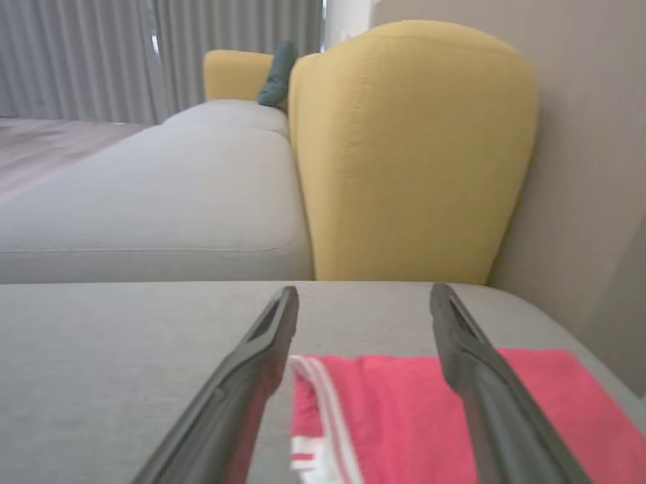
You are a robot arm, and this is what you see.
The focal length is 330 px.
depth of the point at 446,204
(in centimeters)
Approximately 47.4 cm
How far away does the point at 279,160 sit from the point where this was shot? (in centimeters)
Approximately 106.4 cm
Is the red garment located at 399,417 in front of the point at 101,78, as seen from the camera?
Yes
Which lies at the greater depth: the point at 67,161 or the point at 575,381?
The point at 67,161
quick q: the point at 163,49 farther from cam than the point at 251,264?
Yes
